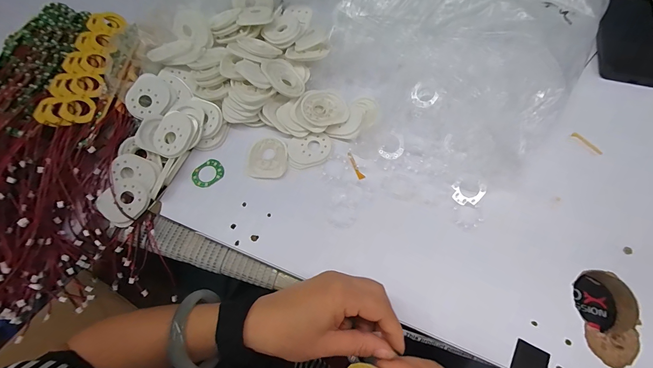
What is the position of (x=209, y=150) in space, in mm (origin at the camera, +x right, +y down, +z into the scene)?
(-150, -43, 390)

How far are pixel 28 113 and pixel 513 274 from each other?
58.8 cm

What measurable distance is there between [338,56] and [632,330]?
0.438 meters

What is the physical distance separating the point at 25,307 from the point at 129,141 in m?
0.211

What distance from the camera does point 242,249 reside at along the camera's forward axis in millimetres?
346

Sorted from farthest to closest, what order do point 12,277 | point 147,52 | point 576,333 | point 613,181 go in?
point 147,52, point 613,181, point 12,277, point 576,333

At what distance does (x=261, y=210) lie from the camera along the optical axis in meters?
0.359

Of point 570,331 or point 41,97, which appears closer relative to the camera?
point 570,331

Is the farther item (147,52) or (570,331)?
(147,52)

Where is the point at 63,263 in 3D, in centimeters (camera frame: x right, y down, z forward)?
(-30.5, 9.2, 35.3)

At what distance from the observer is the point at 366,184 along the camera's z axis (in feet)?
1.199

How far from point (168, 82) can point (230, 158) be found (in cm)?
13.2

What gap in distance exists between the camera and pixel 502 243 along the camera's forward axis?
33.1cm

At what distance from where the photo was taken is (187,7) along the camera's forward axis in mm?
417

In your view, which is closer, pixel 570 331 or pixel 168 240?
pixel 570 331

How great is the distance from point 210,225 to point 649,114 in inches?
22.80

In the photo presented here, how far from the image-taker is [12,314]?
0.328 meters

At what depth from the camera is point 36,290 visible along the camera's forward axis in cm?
33.7

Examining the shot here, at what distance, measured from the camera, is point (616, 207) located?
1.172 ft

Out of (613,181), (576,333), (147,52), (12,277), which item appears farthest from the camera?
(147,52)

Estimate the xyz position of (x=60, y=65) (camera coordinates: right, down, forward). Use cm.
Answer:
(-35.8, -16.0, 40.9)

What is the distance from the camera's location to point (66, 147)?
36.9 centimetres
